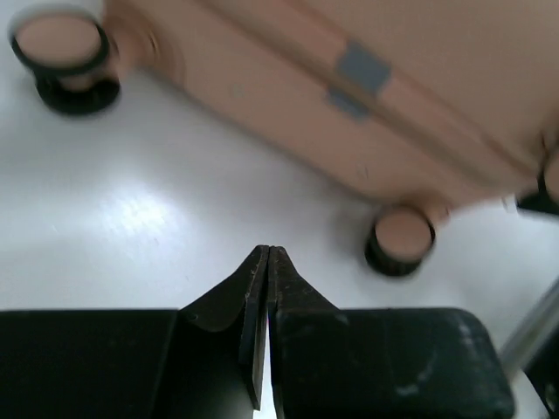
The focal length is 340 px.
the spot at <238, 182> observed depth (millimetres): 294
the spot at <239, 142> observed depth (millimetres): 307
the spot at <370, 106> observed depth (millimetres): 241
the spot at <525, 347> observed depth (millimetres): 392
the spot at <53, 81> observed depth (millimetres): 236
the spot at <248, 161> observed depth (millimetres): 305
